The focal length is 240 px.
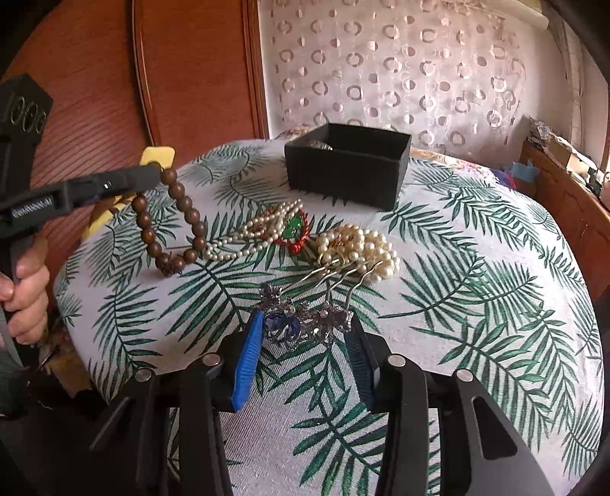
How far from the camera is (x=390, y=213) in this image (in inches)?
9.06

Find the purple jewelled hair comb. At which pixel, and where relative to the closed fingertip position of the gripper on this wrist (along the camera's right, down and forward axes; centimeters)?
[301, 317], offset (-0.2, -0.6, -1.3)

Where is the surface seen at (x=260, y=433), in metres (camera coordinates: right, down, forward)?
(-0.023, 0.094, 0.098)

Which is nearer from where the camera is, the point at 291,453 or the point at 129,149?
the point at 291,453

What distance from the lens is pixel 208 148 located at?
3.256 feet

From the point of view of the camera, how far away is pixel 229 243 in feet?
0.69

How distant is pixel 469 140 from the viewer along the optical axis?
1455 millimetres

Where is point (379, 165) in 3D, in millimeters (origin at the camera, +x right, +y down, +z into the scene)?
(71, -87, 203)

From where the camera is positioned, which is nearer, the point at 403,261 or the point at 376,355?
the point at 376,355

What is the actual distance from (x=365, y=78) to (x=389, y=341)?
84.55 inches

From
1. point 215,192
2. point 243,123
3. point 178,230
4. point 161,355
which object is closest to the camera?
point 161,355

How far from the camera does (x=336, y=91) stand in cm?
169.7

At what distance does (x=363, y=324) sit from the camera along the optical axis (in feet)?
0.47

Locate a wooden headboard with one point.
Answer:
[114, 95]

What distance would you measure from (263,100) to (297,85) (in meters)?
0.37

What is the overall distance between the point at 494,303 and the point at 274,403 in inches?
6.96

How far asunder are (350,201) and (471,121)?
80.45 inches

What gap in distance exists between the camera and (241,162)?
36.3 centimetres

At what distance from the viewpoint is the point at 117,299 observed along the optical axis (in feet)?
0.54

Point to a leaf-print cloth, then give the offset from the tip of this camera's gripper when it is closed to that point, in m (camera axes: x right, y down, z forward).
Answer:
(477, 305), offset (0.131, 0.001, 0.012)
